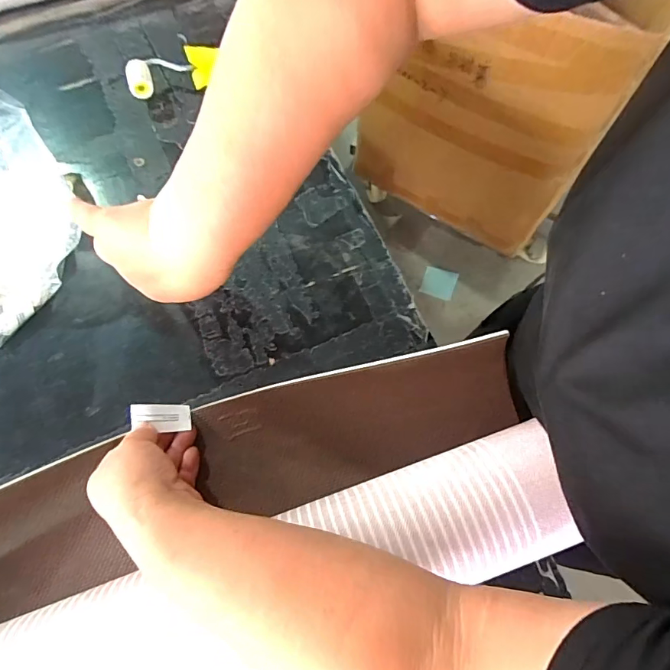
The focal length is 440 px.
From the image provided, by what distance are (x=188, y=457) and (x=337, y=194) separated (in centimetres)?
31.6

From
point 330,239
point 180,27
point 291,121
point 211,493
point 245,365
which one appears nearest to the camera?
point 291,121

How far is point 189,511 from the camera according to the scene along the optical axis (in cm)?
26.7

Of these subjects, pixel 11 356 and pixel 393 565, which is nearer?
pixel 393 565

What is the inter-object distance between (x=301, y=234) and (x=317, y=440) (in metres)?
0.222

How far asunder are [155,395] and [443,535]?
29.0cm

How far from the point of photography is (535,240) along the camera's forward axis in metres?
1.379

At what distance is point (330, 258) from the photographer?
467 mm

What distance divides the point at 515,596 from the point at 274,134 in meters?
0.285

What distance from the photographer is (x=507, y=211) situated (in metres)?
1.114

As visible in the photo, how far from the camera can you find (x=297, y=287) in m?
0.456

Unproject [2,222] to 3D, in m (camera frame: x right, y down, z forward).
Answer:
(-0.330, -0.109, 0.446)

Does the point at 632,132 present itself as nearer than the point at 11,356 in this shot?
Yes

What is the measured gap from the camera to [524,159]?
0.948 metres

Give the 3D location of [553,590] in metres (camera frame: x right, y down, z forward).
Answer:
(0.189, 0.221, 0.354)

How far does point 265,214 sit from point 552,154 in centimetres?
83.0

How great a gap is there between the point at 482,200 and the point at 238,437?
0.953 metres

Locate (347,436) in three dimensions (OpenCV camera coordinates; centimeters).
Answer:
(1.1, 9.3, 38.5)

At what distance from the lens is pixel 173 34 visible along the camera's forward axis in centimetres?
58.8

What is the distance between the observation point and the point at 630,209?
0.670 ft

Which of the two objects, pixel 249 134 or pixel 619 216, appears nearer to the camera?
pixel 619 216

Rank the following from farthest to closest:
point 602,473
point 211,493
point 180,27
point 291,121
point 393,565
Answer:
point 180,27
point 211,493
point 291,121
point 393,565
point 602,473

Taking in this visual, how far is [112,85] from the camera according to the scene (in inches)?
22.14
